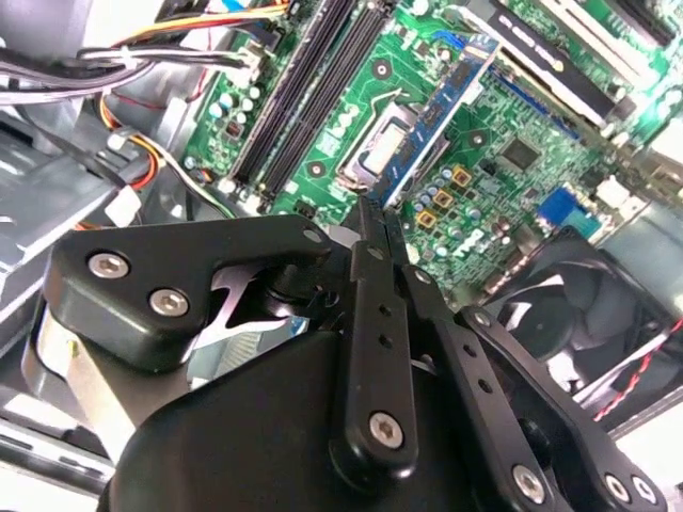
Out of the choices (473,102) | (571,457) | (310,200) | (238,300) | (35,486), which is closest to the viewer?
(571,457)

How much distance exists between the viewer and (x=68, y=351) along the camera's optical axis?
0.075 meters

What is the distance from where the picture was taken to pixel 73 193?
8.12 inches

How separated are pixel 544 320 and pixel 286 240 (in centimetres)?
16.9

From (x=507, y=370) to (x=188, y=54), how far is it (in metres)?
0.200

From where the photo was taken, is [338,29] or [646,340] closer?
[646,340]

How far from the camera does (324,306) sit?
0.113m

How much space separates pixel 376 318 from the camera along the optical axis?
92 millimetres

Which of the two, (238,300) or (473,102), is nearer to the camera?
(238,300)

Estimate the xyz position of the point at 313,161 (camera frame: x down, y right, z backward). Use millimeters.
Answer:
(-61, -18, -281)

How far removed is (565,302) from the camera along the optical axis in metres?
0.219

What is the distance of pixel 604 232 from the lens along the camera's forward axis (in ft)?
0.863

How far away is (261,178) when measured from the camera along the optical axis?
0.284 m

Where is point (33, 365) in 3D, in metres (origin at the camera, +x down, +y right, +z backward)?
(0.023, -0.061, -0.084)

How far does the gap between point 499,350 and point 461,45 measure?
0.601 feet

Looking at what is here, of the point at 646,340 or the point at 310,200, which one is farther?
the point at 310,200

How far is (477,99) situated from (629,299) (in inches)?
5.55

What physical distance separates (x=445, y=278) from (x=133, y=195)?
0.221 meters

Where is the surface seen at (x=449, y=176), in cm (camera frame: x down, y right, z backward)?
(-4.9, 7.1, -27.5)

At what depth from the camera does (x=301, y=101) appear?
0.855 ft

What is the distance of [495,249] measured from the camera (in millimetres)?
310

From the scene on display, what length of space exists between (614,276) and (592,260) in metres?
0.016

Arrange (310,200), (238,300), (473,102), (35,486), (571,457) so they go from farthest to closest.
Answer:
(310,200)
(473,102)
(35,486)
(238,300)
(571,457)
